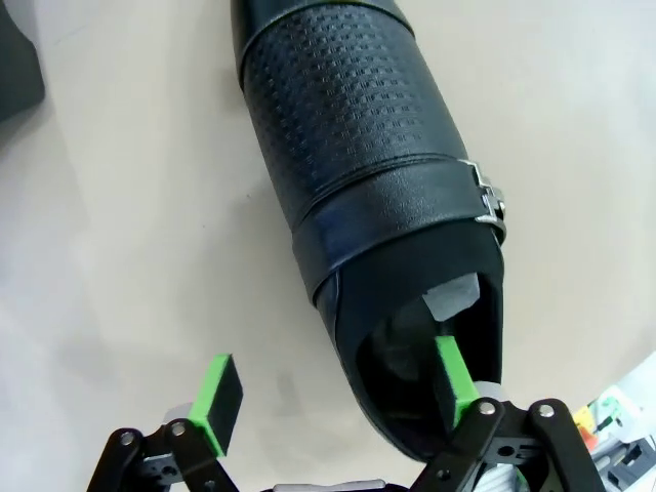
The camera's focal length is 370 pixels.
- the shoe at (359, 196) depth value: 11.2cm
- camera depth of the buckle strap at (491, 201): 12.2cm
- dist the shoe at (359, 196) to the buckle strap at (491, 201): 4.9cm
